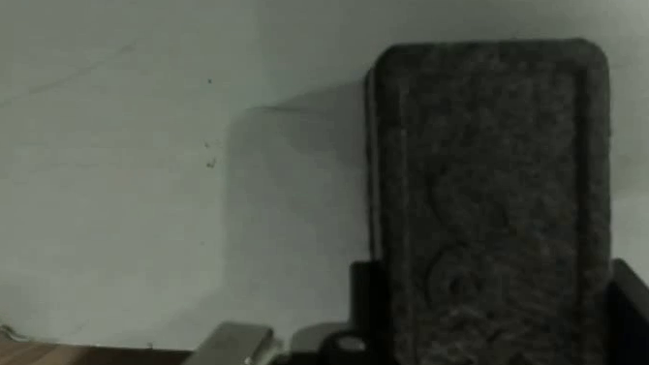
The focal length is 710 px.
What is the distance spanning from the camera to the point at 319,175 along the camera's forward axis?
0.197 m

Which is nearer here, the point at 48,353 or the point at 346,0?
the point at 346,0

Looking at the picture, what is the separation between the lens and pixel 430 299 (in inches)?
6.10

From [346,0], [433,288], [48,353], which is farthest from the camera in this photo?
[48,353]

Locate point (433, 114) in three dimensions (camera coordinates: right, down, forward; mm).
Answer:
(24, -15, 155)

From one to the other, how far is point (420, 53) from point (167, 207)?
0.091 metres

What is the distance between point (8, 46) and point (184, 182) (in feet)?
0.211

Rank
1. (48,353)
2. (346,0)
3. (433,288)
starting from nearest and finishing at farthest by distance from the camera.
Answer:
(433,288) < (346,0) < (48,353)

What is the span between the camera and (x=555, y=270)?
152 mm

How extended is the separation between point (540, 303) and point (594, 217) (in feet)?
0.072

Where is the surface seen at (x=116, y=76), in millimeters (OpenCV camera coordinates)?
(-58, -29, 207)

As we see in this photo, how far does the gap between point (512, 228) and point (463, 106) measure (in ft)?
0.094

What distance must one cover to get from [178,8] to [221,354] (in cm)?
11.8

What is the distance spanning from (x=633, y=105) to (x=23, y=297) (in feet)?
0.594

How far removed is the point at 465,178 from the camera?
154 mm

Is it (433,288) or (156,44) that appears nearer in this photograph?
(433,288)

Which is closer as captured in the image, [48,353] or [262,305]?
[262,305]

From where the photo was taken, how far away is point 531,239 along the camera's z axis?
0.501 ft

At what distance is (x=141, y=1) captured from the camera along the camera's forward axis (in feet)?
0.671

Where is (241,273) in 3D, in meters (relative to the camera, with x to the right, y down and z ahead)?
(-0.023, 0.026, 0.203)

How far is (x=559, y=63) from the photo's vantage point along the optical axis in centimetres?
15.2

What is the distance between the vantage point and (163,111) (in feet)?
0.674

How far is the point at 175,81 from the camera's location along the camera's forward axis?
20.4 cm
